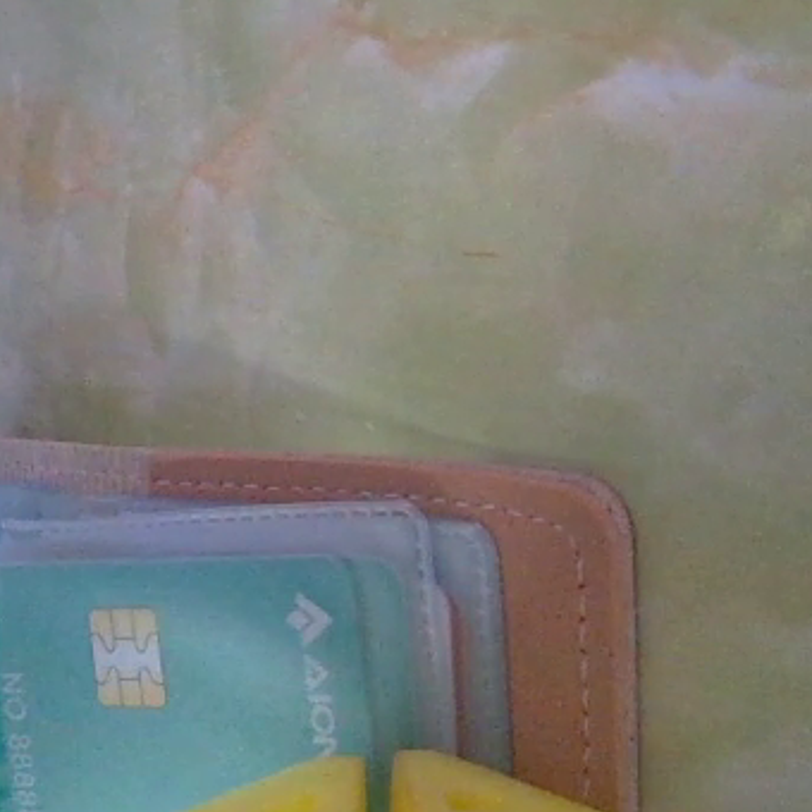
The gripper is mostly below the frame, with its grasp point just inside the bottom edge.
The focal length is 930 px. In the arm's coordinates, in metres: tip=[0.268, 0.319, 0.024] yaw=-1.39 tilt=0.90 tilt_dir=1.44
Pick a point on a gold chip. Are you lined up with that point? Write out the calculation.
Gold chip: pixel (130, 660)
Where the gripper would land, going straight down: (463, 758)
Error right in the picture ≈ -0.026 m
Error up in the picture ≈ 0.011 m
Picture right, in the arm's axes = (cos(yaw), sin(yaw)) = (cos(-1.39), sin(-1.39)) = (0.180, -0.984)
Picture up, in the arm's axes = (-sin(yaw), cos(yaw)) = (0.984, 0.180)
Move = error right * picture right + error up * picture up = -0.026 * (0.180, -0.984) + 0.011 * (0.984, 0.180) = (0.006, 0.028) m
Target = tip + move = (0.268, 0.319) + (0.006, 0.028) = (0.274, 0.347) m
Distance to move = sqrt(0.006^2 + 0.028^2) = 0.029 m
Lined up (within 0.02 m)? 0.029 >= 0.02, so no
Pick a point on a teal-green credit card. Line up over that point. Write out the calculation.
Teal-green credit card: pixel (194, 684)
Where the gripper would land, going straight down: (463, 758)
Error right in the picture ≈ -0.020 m
Error up in the picture ≈ 0.009 m
Picture right, in the arm's axes = (cos(yaw), sin(yaw)) = (cos(-1.39), sin(-1.39)) = (0.180, -0.984)
Picture up, in the arm's axes = (-sin(yaw), cos(yaw)) = (0.984, 0.180)
Move = error right * picture right + error up * picture up = -0.020 * (0.180, -0.984) + 0.009 * (0.984, 0.180) = (0.005, 0.021) m
Target = tip + move = (0.268, 0.319) + (0.005, 0.021) = (0.273, 0.340) m
Distance to move = sqrt(0.005^2 + 0.021^2) = 0.022 m
Lined up to begin with (within 0.02 m)? 0.022 >= 0.02, so no
